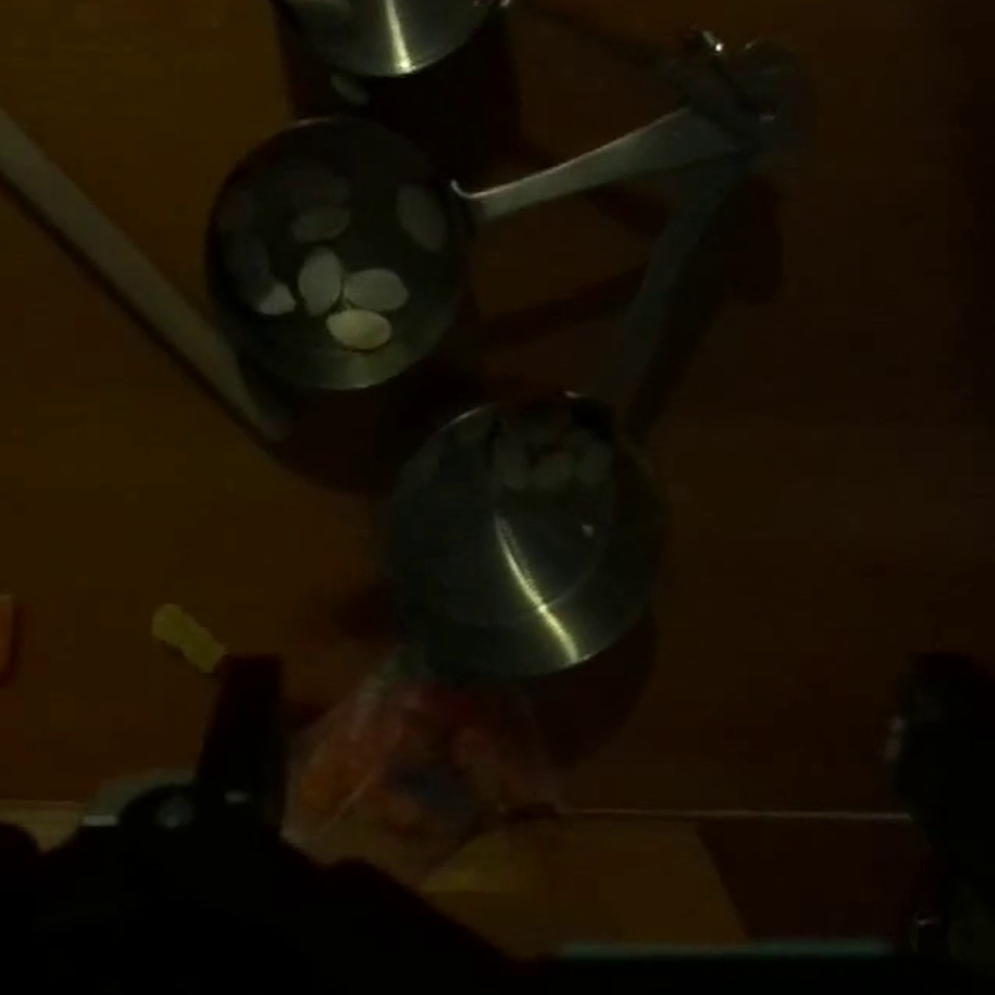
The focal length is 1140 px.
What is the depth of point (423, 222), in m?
0.327
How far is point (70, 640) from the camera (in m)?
0.378
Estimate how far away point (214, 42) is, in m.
0.310
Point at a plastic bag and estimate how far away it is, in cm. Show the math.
Pixel: (418, 763)
Edges: (361, 683), (451, 853)
Size in the image = sqrt((451 - 361)^2 + (853 - 683)^2) = 192 px
Physical size: about 6.5 cm
Distance = focal length * physical size / size in the image = 1140 * 6.5 / 192 = 38.6 cm
